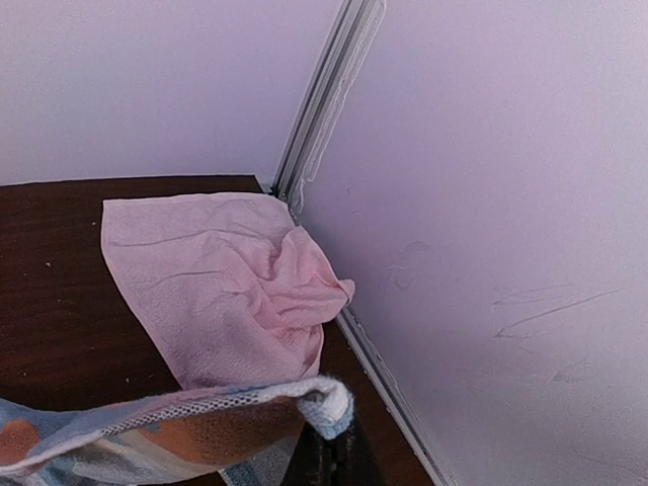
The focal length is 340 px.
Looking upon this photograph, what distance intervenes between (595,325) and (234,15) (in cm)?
51.7

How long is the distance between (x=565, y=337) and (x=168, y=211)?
0.481 m

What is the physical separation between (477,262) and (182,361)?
1.005 ft

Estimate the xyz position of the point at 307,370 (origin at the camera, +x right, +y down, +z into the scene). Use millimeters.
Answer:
(-22, 130, 329)

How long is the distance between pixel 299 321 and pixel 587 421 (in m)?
0.310

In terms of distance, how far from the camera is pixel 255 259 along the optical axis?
1.277ft

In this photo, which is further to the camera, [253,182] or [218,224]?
[253,182]

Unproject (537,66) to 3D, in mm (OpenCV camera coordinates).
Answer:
(187, -157, 243)

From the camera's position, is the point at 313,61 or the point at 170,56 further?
the point at 313,61

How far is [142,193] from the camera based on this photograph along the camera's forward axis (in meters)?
0.442

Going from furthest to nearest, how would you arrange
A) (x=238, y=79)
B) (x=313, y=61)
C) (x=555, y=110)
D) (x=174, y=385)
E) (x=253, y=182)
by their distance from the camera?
1. (x=253, y=182)
2. (x=313, y=61)
3. (x=238, y=79)
4. (x=174, y=385)
5. (x=555, y=110)

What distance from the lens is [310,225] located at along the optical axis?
576 millimetres

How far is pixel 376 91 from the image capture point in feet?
1.382

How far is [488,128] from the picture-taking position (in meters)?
0.297

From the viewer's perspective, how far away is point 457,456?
0.340 m

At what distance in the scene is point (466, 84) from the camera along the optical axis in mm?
310

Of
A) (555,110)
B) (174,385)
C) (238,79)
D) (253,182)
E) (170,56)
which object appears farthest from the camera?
(253,182)

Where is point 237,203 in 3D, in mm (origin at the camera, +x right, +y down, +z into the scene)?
(-134, -55, 491)

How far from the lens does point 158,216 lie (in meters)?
0.418

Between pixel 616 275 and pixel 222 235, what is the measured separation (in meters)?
0.404

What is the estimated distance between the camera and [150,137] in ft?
1.413

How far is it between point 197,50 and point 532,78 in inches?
15.27
